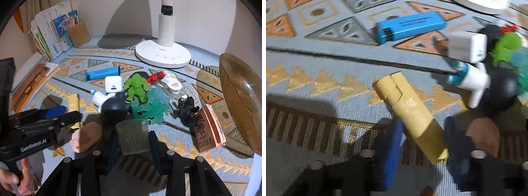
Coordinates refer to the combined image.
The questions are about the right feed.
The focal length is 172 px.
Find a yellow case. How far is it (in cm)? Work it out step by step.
Position in the image: (412, 111)
Opposite edges: (384, 75), (444, 160)
Apparent size = sqrt((444 - 384)**2 + (160 - 75)**2) = 104 px
True size ~ 8.0 cm
Distance = focal length * true size / apparent size = 172 * 8.0 / 104 = 13.2 cm
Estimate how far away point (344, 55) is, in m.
0.150
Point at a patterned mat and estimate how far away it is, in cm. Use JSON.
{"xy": [318, 59], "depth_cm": 14.2}
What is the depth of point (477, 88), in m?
0.143
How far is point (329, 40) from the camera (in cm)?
15.6
